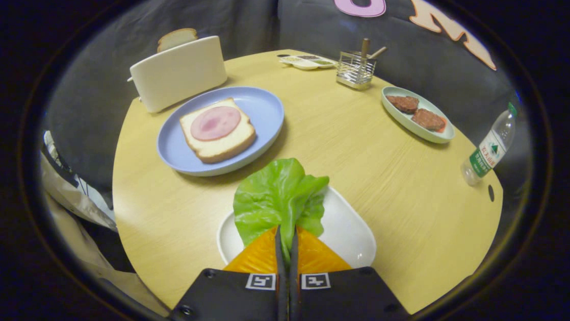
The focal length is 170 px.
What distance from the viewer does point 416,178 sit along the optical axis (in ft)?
0.666

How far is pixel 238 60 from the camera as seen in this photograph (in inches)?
21.68

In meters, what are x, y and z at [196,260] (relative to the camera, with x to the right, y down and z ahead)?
(-0.105, 0.132, 0.141)

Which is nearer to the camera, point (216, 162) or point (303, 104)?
point (216, 162)

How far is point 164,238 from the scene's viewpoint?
15.2 centimetres

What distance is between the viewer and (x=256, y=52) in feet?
2.478

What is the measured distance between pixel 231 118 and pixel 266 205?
0.544ft

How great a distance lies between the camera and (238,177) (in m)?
0.212

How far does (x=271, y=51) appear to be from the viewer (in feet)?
2.100

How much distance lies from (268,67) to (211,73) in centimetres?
22.7

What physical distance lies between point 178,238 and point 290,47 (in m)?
1.009

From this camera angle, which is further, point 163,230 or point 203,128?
point 203,128

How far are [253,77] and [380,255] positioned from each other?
1.715 ft

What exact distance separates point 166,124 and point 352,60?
16.53 inches

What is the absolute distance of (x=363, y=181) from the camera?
8.23 inches

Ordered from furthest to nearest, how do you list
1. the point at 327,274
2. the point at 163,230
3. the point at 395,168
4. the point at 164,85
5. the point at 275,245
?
the point at 164,85
the point at 395,168
the point at 163,230
the point at 275,245
the point at 327,274

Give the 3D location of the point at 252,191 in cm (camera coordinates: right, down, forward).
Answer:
(-3.3, 3.5, 16.2)

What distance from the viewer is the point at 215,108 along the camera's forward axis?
0.258 m

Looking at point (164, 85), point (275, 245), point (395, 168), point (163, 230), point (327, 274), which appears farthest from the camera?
point (164, 85)

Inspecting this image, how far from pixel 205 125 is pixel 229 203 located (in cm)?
14.0

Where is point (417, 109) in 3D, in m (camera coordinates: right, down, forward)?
(0.306, -0.140, 0.281)

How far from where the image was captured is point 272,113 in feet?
0.861

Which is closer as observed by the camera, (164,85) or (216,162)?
(216,162)
